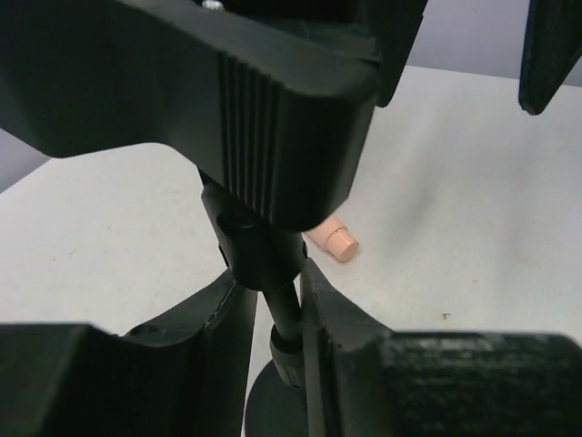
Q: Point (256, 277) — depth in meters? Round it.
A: 0.10 meters
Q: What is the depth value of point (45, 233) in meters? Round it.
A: 0.44 meters
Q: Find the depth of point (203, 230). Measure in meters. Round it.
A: 0.40 meters
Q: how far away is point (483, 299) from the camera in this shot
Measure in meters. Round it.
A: 0.31 meters
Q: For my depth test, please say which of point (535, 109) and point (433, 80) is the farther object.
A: point (433, 80)
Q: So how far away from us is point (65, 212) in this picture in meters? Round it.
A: 0.46 meters
